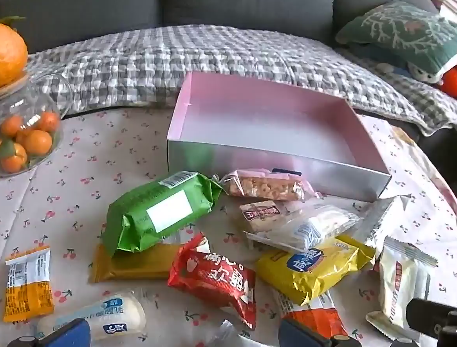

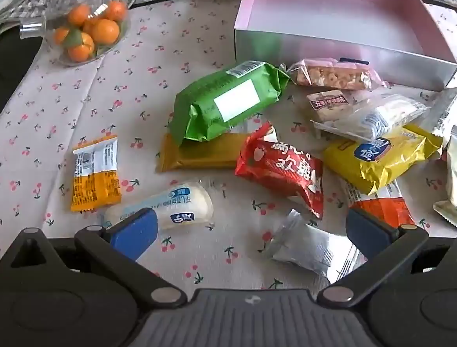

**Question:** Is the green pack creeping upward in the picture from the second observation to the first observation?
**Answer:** no

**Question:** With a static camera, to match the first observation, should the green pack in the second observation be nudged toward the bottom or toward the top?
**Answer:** toward the bottom

